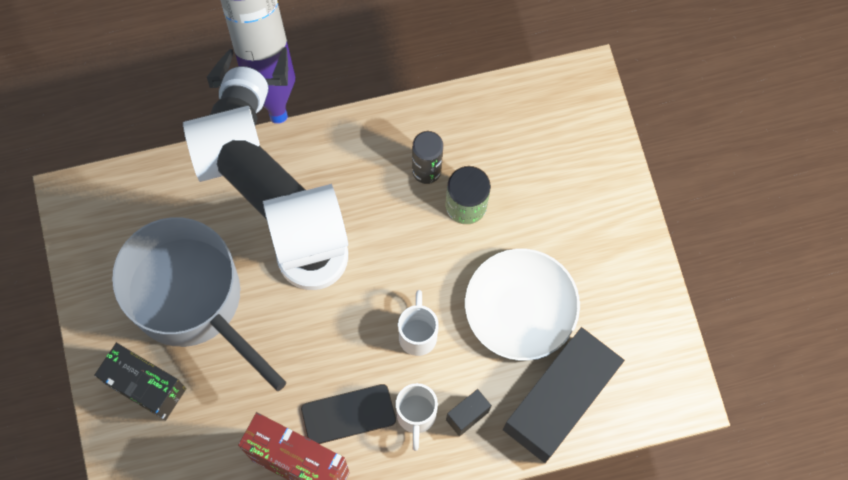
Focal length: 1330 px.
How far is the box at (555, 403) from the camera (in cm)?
221.0
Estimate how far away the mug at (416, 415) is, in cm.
221.7
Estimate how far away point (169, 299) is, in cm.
230.4
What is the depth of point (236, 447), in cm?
223.8
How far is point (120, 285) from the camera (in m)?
2.24
